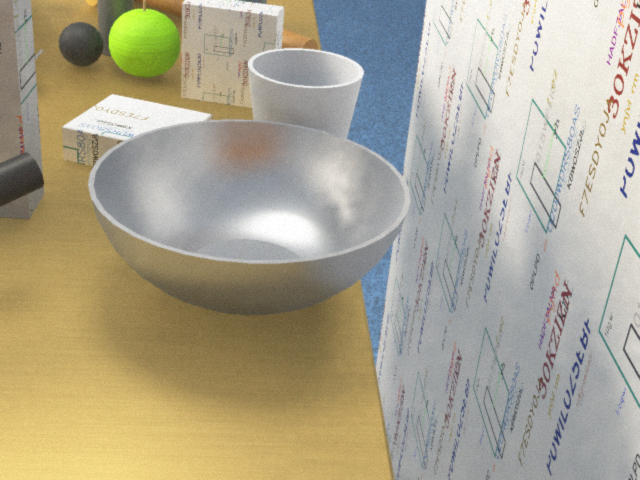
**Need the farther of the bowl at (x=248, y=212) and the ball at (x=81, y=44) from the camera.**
The ball lies farther out.

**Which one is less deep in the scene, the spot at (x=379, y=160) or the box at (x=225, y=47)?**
The spot at (x=379, y=160) is nearer.

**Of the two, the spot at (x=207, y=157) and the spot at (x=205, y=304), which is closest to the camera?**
the spot at (x=205, y=304)

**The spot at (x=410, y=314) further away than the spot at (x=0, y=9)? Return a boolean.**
true

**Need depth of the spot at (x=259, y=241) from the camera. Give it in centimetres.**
The spot at (x=259, y=241) sits about 60.3 centimetres away.

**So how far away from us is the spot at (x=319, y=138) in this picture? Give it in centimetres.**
61.5 centimetres or so.

